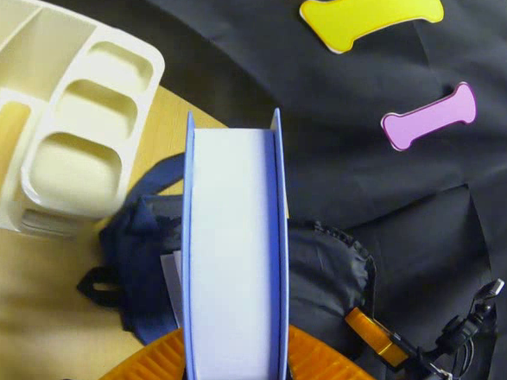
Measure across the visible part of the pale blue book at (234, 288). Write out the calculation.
True size ≈ 4.3 cm
Endpoints: (181, 289), (288, 288)
Apparent size = √((288 - 181)² + (289 - 288)²) = 107 px
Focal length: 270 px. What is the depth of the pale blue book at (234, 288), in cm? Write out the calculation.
Depth = focal length · true size / apparent size = 270 · 4.3 / 107 = 10.9 cm
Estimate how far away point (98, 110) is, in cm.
22.4
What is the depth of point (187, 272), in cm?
10.5
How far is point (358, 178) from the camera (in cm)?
71.8
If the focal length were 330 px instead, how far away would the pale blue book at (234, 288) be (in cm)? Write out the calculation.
Depth = focal length · true size / apparent size = 330 · 4.3 / 107 = 13.3 cm
